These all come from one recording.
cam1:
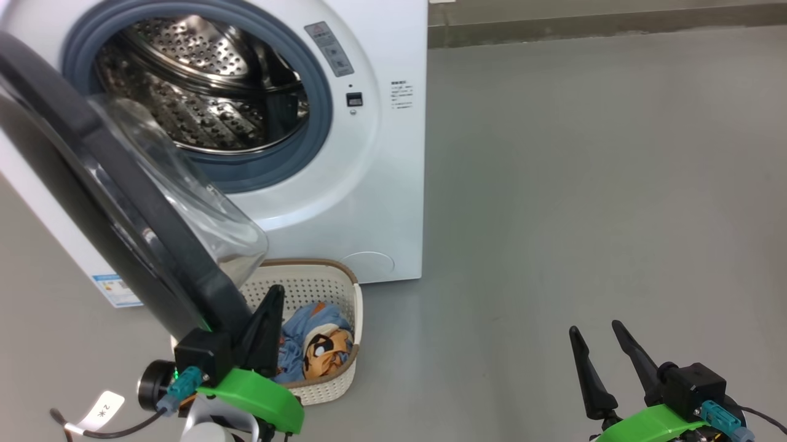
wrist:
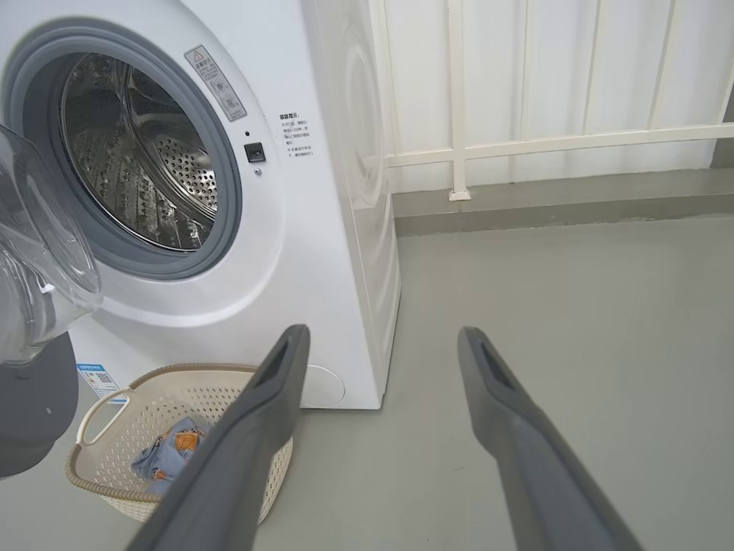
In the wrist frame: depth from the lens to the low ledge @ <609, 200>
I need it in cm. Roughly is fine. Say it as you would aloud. One hundred four centimetres
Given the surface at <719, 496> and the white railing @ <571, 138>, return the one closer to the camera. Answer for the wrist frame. The surface at <719, 496>
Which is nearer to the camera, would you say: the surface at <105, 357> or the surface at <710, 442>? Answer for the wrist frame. The surface at <710, 442>
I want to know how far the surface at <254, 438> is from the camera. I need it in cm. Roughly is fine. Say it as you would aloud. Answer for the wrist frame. Seven centimetres
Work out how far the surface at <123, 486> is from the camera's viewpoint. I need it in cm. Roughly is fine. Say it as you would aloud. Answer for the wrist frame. Fifty-four centimetres
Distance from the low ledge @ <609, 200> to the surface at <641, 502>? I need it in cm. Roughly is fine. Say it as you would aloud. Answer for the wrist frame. Eighty-four centimetres
